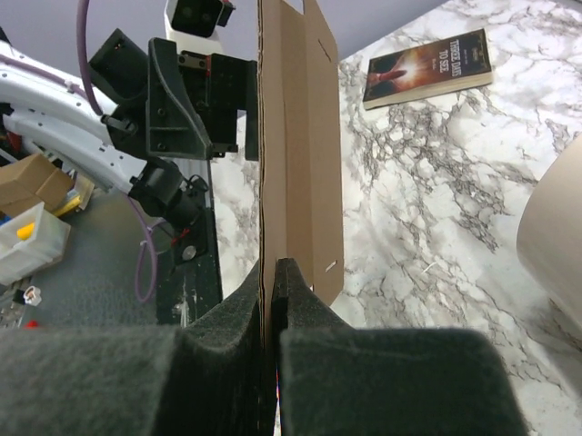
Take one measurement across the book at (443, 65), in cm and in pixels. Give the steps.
Actual size ~ 20.8 cm
Edges: (366, 82), (488, 56)
Size in the image = sqrt((488 - 366)**2 + (82 - 56)**2) = 125 px
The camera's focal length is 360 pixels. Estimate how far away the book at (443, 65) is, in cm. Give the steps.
Distance from the camera = focal length * actual size / size in the image = 360 * 20.8 / 125 = 59.9 cm
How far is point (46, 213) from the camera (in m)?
0.819
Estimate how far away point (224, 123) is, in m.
0.371
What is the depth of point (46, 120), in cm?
48.9
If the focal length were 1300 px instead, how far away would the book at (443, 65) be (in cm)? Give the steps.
Distance from the camera = focal length * actual size / size in the image = 1300 * 20.8 / 125 = 216.3 cm
